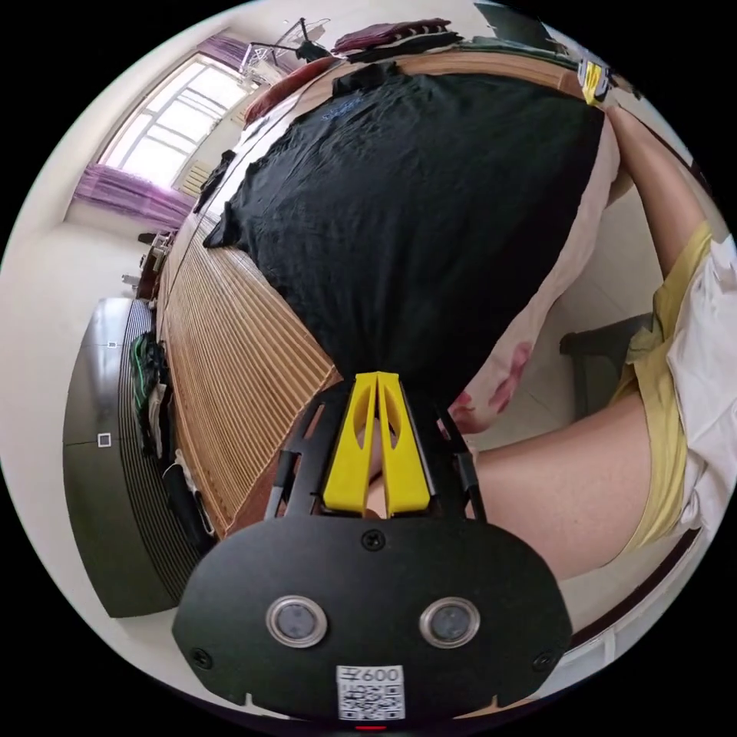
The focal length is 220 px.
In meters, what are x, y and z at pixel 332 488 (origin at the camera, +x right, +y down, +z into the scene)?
(-0.013, 0.038, 0.065)

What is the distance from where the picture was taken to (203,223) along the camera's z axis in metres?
0.592

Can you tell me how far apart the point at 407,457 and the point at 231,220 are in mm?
697

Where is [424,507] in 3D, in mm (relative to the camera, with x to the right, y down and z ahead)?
(17, 43, 61)

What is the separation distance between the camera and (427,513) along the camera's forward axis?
2.45 inches

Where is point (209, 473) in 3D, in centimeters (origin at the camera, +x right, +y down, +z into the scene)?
(-35.5, 21.6, 36.1)

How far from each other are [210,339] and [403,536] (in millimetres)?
507

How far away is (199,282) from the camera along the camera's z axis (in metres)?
0.471

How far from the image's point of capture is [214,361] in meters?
0.374

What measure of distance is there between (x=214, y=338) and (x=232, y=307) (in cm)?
8.2

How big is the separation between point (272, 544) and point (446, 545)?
0.045 meters

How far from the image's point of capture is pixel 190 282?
534 millimetres

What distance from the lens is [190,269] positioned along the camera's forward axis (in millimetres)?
555

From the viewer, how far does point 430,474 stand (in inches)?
2.73

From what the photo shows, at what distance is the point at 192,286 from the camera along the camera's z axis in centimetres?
51.0

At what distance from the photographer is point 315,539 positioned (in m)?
0.045
